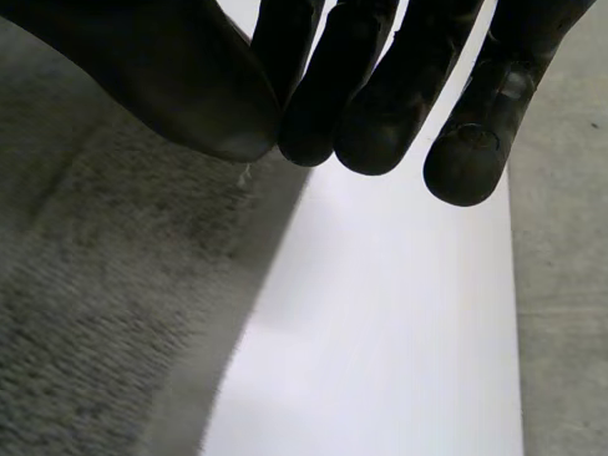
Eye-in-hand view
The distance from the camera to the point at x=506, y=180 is 584 mm.
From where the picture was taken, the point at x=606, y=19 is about 593 mm away.
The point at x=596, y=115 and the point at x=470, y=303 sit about 310 mm from each other.
